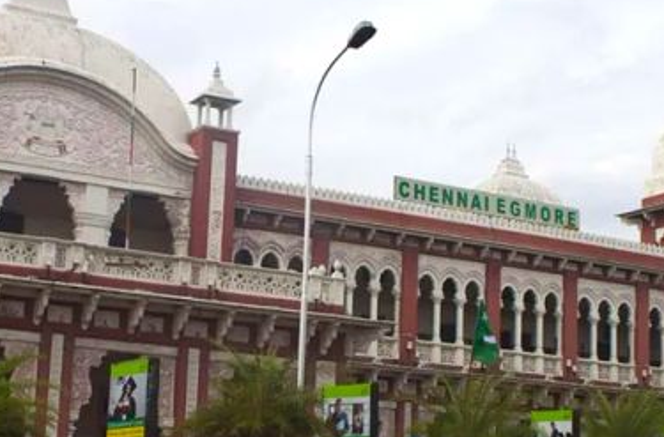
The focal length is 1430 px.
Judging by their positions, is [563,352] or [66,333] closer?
[66,333]

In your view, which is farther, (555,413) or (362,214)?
(362,214)

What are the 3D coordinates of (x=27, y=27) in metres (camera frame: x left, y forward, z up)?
(7.25, 33.97, 4.55)

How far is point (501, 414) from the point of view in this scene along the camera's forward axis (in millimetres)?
30581

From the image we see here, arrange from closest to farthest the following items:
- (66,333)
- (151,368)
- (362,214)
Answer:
(151,368), (66,333), (362,214)

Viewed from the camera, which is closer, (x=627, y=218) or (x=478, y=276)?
(x=478, y=276)

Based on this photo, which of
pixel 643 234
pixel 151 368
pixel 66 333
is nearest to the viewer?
pixel 151 368

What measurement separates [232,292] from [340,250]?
835cm

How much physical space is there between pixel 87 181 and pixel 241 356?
7.15 meters

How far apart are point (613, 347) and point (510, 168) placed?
1045 centimetres

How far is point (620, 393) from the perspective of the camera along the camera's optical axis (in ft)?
133

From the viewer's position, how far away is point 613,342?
43.6 m

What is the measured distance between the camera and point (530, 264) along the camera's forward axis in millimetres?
42381

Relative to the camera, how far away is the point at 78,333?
2918 cm

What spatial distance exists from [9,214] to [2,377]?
407 inches

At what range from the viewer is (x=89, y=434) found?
3224 centimetres

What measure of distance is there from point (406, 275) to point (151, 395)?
55.8ft

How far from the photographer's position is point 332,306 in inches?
1236

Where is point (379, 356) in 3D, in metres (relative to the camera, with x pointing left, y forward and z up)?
(-1.28, 38.26, -3.69)

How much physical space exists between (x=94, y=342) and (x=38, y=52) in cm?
806

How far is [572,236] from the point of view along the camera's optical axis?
1703 inches

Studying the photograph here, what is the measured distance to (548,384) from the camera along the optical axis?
4099 cm

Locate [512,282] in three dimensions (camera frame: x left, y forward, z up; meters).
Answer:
(-5.25, 41.90, -1.86)
